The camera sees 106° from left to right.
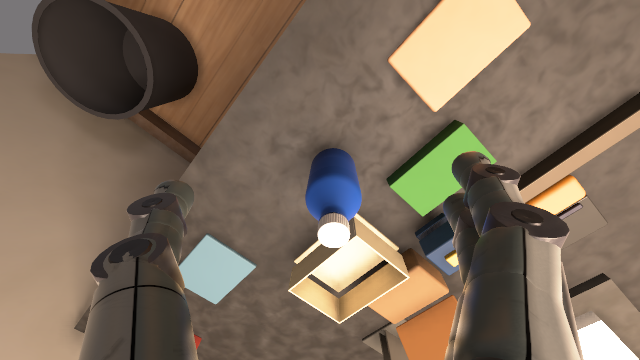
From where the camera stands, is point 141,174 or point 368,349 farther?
point 141,174

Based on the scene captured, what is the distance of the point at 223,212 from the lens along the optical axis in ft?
1.438

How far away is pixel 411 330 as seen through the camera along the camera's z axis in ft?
1.476

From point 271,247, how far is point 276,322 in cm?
22.1

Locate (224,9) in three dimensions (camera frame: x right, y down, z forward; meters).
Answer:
(-0.421, -0.752, 1.083)

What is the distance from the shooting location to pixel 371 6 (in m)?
0.298

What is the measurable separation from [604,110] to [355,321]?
560 millimetres

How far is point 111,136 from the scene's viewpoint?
42.49 inches

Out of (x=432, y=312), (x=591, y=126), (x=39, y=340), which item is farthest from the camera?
(x=39, y=340)

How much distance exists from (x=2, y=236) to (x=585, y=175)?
1263 millimetres

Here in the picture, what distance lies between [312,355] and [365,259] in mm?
344

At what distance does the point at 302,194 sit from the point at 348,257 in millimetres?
153

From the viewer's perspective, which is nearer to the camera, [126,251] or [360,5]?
[126,251]

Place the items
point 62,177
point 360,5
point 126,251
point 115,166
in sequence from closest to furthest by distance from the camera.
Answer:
point 126,251 → point 360,5 → point 62,177 → point 115,166

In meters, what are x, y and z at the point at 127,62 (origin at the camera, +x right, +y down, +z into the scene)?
(-0.925, -0.564, 1.179)

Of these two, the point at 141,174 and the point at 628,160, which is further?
the point at 141,174

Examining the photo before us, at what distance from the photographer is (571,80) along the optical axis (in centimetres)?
32.3

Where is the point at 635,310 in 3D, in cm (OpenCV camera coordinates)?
(61.4, 25.4, 47.8)

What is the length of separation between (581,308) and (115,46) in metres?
1.788

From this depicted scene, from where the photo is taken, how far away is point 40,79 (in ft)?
3.372

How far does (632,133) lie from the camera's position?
34.9cm

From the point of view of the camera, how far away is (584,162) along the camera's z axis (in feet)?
1.128

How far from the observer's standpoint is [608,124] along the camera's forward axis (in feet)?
1.080
